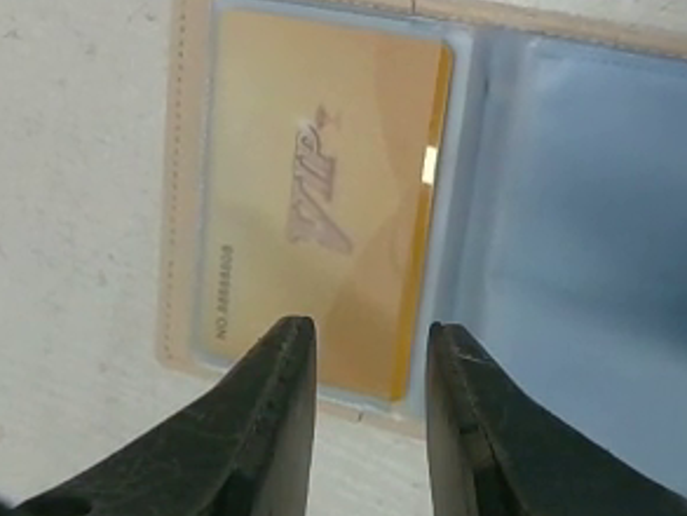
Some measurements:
Relative to the camera, the surface at <207, 200> sits at a depth of 9.1 inches.
Depth comparison of the surface at <118, 348> and the surface at <425, 310>: the farther is the surface at <118, 348>.
Seen from the camera, the surface at <411, 245> lies at a depth of 8.2 inches.
